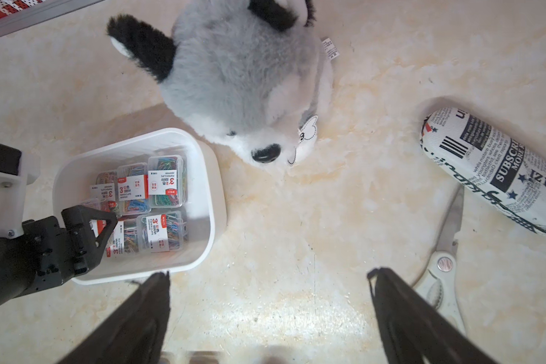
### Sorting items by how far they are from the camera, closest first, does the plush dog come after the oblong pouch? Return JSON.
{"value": "no"}

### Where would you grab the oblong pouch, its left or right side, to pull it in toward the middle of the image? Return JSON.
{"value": "left"}

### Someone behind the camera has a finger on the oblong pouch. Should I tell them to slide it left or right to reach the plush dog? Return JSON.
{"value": "left"}

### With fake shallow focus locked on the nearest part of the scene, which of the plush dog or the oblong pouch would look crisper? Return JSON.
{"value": "the plush dog"}

